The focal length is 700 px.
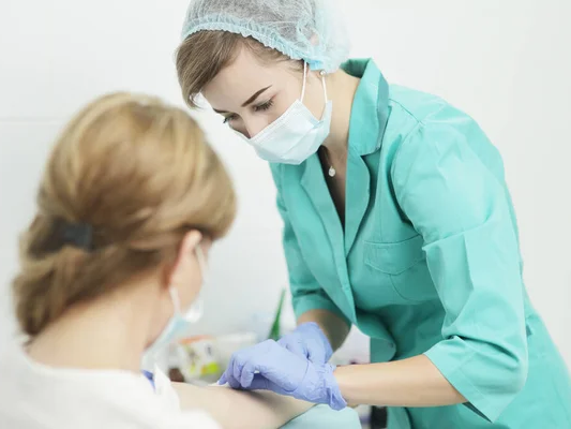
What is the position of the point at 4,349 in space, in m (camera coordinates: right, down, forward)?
(-0.78, 0.37, 1.95)

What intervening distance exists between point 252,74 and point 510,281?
584 millimetres

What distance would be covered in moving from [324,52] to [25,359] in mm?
797

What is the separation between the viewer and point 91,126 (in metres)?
0.86

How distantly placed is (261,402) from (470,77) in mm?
1312

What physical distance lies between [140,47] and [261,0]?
2.17 feet

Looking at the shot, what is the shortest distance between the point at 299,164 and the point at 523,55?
3.28ft

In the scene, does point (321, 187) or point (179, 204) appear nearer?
point (179, 204)

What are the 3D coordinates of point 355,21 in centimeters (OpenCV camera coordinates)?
(20, -55, 201)

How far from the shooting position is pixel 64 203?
0.84 metres

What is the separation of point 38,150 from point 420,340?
1.10 m

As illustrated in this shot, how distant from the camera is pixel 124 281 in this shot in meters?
0.88

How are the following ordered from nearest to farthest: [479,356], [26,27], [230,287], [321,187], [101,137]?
[101,137]
[479,356]
[321,187]
[26,27]
[230,287]

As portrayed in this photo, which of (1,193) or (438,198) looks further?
(1,193)

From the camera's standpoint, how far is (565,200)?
2251 millimetres

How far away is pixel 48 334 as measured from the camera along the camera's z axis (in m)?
0.88

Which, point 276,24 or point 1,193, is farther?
point 1,193

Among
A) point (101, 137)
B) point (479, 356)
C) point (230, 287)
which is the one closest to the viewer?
point (101, 137)

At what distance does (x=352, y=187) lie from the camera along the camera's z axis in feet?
4.64

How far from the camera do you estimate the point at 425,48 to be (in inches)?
82.2

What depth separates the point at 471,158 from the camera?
1.28 m

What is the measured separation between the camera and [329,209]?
149 cm

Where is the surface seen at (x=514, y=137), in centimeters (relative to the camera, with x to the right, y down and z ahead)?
(72, -24, 220)
